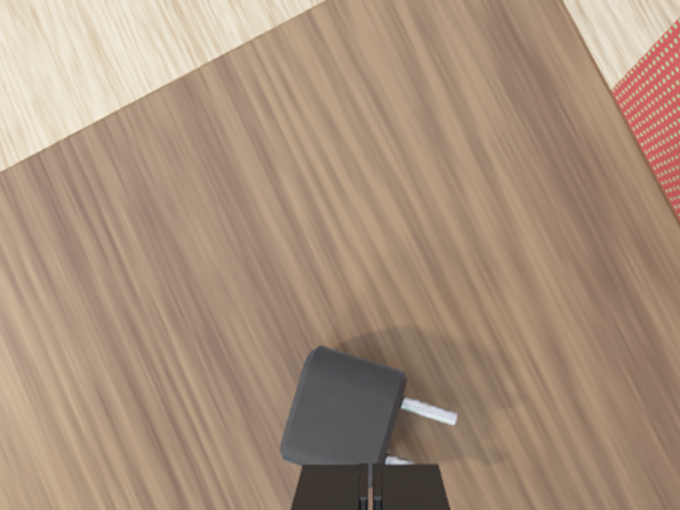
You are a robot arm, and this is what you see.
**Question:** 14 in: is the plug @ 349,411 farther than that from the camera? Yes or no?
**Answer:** No

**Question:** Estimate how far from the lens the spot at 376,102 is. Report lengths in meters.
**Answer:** 0.198 m

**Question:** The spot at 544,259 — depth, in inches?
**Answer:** 7.4 in

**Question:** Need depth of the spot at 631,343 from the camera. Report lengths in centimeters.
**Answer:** 18.2 cm

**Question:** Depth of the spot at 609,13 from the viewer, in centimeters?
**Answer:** 94.9 cm

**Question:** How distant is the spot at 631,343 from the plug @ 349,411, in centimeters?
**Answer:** 9.4 cm

